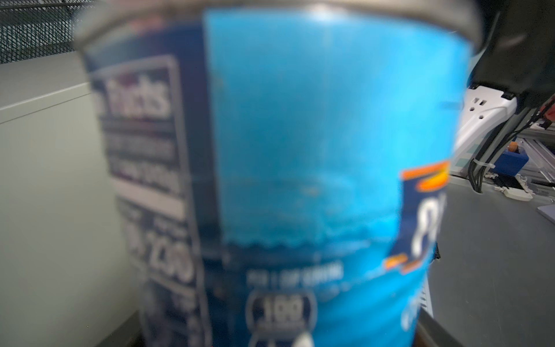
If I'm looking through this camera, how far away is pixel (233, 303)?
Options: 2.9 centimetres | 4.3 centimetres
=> 4.3 centimetres
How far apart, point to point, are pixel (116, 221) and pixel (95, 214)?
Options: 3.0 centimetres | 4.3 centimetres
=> 3.0 centimetres
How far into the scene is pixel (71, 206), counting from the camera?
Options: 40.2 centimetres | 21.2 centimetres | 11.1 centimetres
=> 21.2 centimetres
